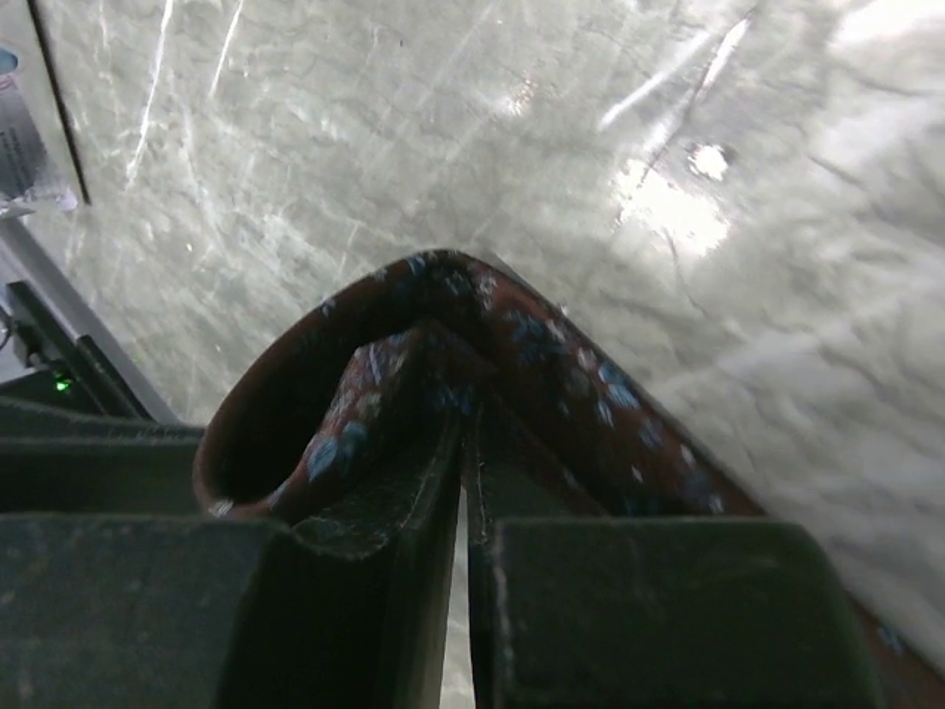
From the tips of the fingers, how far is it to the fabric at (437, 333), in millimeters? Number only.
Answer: 25
